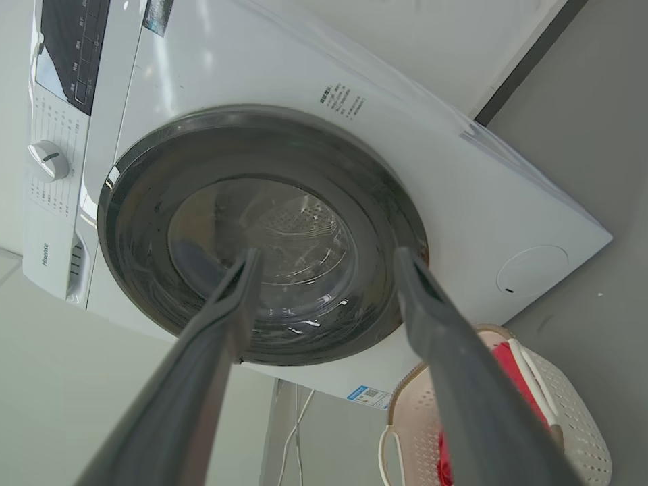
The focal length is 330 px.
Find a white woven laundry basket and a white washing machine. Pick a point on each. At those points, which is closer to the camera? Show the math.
White woven laundry basket: at (414, 426), depth ≈ 61.5 cm
White washing machine: at (231, 132), depth ≈ 37.4 cm
Depths: 37.4 < 61.5
Closer to the camera: white washing machine
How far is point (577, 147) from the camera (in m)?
0.67
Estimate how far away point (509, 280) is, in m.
0.55
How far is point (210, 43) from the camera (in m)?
0.36
